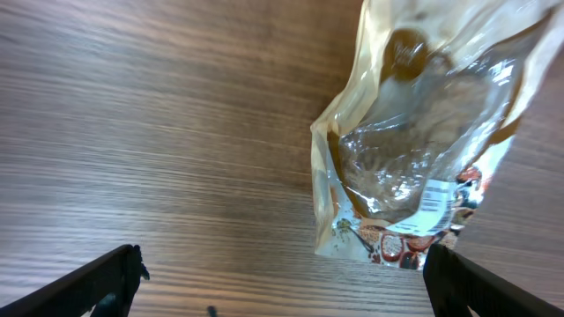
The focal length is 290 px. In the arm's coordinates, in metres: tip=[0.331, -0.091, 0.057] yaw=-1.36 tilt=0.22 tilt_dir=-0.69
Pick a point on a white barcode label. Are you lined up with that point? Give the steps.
White barcode label: at (429, 220)
Spot straight below the gripper: (259, 177)
Gap right in the picture ≈ 0.096 m
Gap up in the picture ≈ -0.023 m
Picture right, in the arm's axes = (cos(yaw), sin(yaw)) = (cos(-1.36), sin(-1.36)) = (0.209, -0.978)
Picture up, in the arm's axes = (-sin(yaw), cos(yaw)) = (0.978, 0.209)
Move = gap right × picture right + gap up × picture up = 0.096 × (0.209, -0.978) + (-0.023) × (0.978, 0.209) = (-0.002, -0.099) m
Goal = tip + move = (0.331, -0.091) + (-0.002, -0.099) = (0.329, -0.190) m
Length of the move = √((-0.002)² + (-0.099)²) = 0.099 m
Lined up (within 0.02 m)? 0.099 ≥ 0.02, so no
